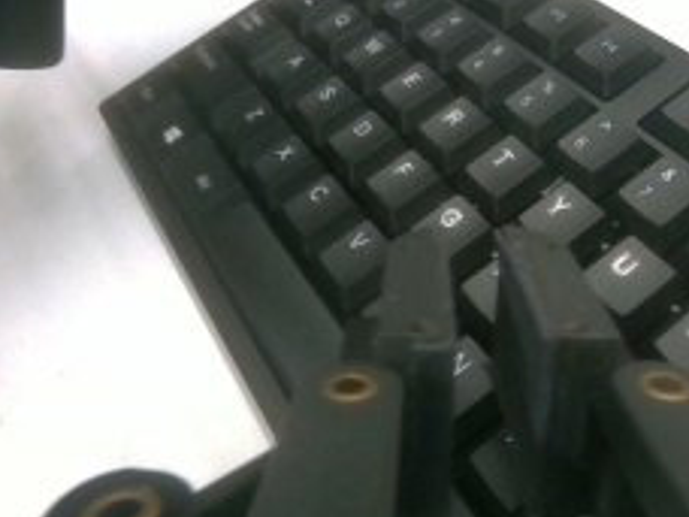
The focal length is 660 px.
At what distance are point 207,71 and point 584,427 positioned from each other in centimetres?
16.3

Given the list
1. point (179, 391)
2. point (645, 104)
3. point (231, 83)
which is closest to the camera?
point (645, 104)

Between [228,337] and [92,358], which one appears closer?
[228,337]

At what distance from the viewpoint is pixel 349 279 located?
0.14 meters

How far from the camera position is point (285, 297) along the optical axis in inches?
5.86

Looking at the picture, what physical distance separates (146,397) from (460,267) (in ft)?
0.28

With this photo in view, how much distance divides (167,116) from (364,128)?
65 millimetres

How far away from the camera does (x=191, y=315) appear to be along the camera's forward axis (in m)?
0.18

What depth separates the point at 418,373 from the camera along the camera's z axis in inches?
2.82

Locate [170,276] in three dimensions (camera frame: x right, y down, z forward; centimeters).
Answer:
(-4.7, 0.5, 18.7)

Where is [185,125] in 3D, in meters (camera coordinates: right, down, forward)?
(-0.044, -0.038, 0.191)

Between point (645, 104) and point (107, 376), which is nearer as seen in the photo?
point (645, 104)

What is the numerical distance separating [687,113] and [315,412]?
114 millimetres

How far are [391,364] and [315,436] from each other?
0.047 ft

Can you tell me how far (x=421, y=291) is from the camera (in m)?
0.08

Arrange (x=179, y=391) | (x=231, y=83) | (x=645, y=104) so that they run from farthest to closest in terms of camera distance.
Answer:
(x=231, y=83) → (x=179, y=391) → (x=645, y=104)

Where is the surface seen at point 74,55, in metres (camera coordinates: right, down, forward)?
(-0.103, -0.078, 0.262)

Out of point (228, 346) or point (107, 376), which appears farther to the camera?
point (107, 376)

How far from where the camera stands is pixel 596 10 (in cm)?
16.3

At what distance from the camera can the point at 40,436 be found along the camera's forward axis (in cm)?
17.2

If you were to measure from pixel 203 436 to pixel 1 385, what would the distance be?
6.5 centimetres

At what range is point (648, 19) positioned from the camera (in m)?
0.18

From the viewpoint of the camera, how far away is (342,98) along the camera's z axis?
0.17 m
